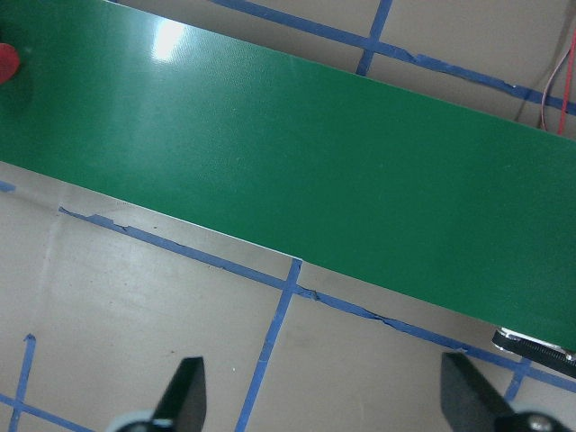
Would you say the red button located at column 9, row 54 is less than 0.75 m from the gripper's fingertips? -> yep
